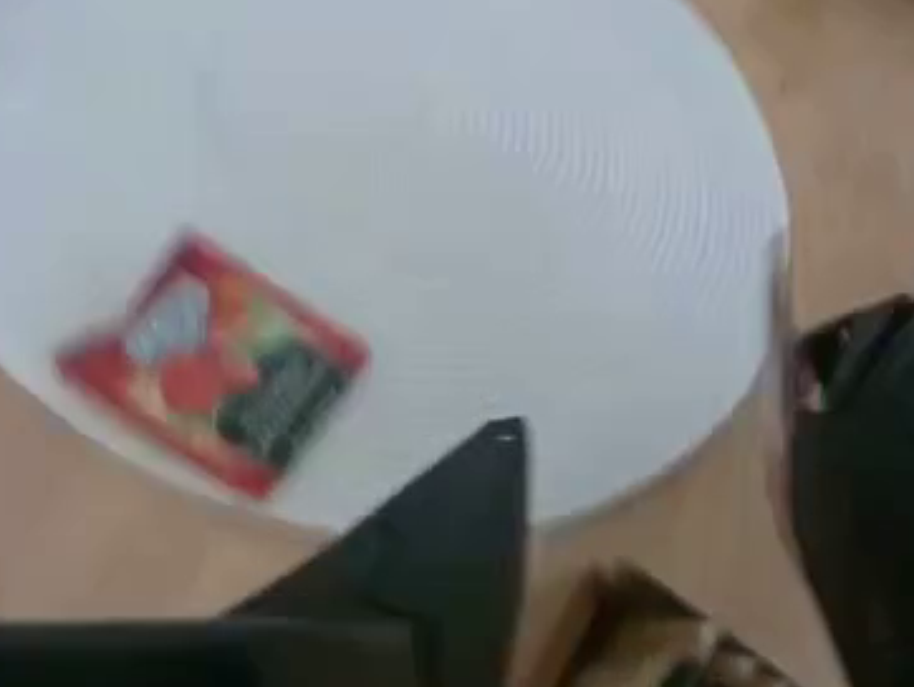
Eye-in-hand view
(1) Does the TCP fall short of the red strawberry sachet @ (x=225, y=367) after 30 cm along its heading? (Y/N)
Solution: N
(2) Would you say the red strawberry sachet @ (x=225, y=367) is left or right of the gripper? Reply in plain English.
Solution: The lateral correction needed for the red strawberry sachet @ (x=225, y=367) is to the left.
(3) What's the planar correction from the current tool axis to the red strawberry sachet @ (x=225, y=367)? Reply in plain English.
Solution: To center the red strawberry sachet @ (x=225, y=367) on the tool axis, the gripper moves 13.0 cm to the left and 6.3 cm down.
